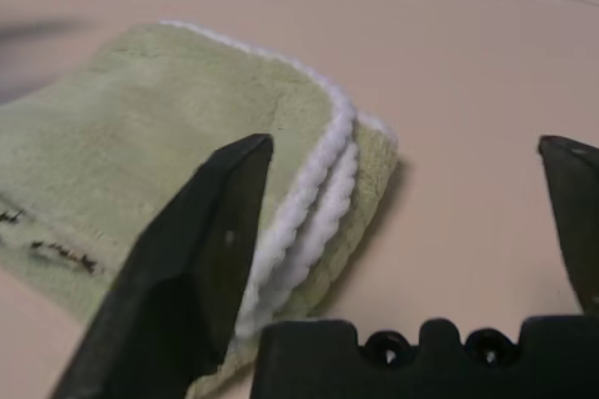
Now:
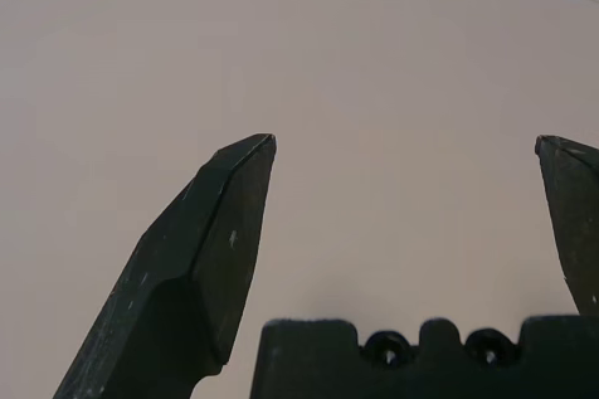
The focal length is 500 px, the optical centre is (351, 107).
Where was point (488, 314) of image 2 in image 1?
[432, 296]
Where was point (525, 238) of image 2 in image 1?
[459, 215]
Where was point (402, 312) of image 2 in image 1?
[344, 313]
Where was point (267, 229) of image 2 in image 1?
hidden
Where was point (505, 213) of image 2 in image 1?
[437, 194]
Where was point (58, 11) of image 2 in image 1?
out of view
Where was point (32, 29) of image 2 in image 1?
out of view
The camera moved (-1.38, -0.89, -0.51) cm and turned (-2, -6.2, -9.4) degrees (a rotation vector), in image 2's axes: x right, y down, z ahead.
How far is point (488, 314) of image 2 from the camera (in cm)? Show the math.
Match in image 1: (432, 296)
Lens distortion: small
Without the rotation = (432, 296) rotated by (2, 6.2, 9.4) degrees = (456, 295)
Shift in x = 456 - 488 = -32 px
Pixels from centre = 456 - 351 = 105 px
Depth = (focal length * move right - pixels from centre * move ahead) / shift = (500 * (-1.38) - 105 * (-0.51)) / (-32) = (-690 - (-53.55)) / (-32) = -636.45 / (-32) = 19.9 cm
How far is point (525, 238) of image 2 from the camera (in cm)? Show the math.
Match in image 1: (459, 215)
Lens distortion: small
Without the rotation = (459, 215) rotated by (2, 6.2, 9.4) degrees = (498, 221)
Shift in x = 498 - 525 = -27 px
Pixels from centre = 498 - 351 = 147 px
Depth = (focal length * move right - pixels from centre * move ahead) / shift = (500 * (-1.38) - 147 * (-0.51)) / (-27) = (-690 - (-74.97)) / (-27) = -615.03 / (-27) = 22.8 cm
